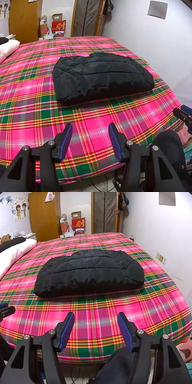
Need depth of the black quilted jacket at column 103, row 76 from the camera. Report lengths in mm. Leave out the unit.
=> 316
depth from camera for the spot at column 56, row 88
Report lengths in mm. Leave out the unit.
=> 290
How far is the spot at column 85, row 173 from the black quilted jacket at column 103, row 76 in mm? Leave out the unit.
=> 316
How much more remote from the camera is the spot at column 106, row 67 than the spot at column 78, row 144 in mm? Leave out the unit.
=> 107
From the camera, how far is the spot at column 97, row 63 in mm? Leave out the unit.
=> 353
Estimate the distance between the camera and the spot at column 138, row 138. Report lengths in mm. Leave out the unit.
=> 272
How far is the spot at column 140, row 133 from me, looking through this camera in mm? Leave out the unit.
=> 286
